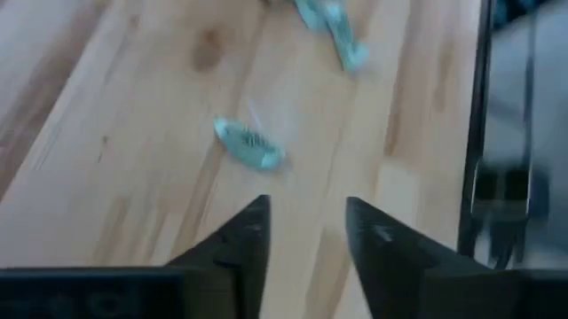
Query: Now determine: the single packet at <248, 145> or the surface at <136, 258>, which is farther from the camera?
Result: the single packet at <248, 145>
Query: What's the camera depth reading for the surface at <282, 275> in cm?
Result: 19.2 centimetres
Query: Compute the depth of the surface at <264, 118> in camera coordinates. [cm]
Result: 20.7 centimetres
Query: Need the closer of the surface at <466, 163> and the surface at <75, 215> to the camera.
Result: the surface at <75, 215>
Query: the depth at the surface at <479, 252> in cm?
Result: 25.3 centimetres
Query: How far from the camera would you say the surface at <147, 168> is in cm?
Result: 17.3 centimetres
